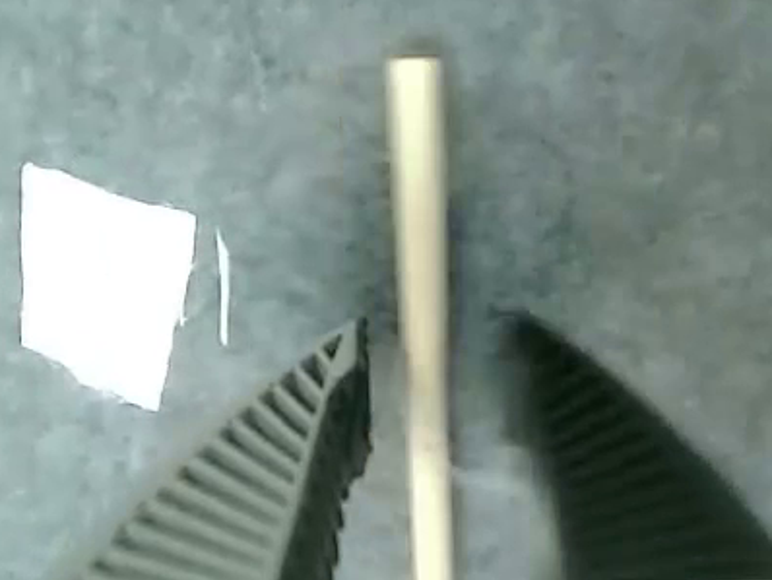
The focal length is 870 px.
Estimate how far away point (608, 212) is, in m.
0.118
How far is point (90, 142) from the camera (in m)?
0.112
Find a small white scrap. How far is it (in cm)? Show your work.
Position in the image: (107, 257)
Opposite edges: (23, 270), (183, 310)
Size in the image = sqrt((183 - 23)^2 + (310 - 270)^2) = 165 px
Actual size: about 2.1 cm
Distance = focal length * actual size / size in the image = 870 * 2.1 / 165 = 11.1 cm
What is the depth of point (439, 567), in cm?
12.9
